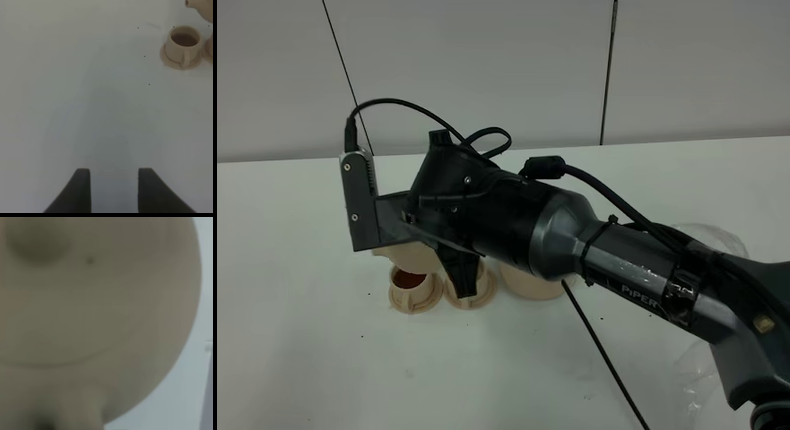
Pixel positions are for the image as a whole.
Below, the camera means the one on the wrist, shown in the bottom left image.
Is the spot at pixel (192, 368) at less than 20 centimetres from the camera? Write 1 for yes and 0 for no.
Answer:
0
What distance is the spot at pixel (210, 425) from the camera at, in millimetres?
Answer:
519 millimetres
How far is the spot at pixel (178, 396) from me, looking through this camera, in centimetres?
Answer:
48.1 centimetres
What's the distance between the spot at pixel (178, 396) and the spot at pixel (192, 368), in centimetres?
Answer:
3.0 centimetres
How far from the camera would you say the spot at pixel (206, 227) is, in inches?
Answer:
18.0 inches
